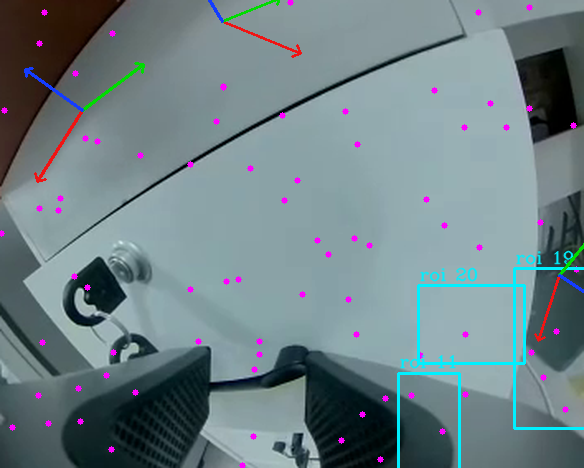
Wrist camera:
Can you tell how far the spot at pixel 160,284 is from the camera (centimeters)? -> Approx. 13.3 cm.
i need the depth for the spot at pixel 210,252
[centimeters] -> Approx. 11.9 cm.
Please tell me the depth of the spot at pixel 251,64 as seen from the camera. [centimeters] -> Approx. 7.7 cm.
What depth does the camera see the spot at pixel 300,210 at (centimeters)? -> Approx. 10.4 cm.
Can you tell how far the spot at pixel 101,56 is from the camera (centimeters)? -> Approx. 7.7 cm.
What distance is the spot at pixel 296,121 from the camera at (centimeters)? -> Approx. 8.8 cm.
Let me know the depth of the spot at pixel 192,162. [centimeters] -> Approx. 9.9 cm.
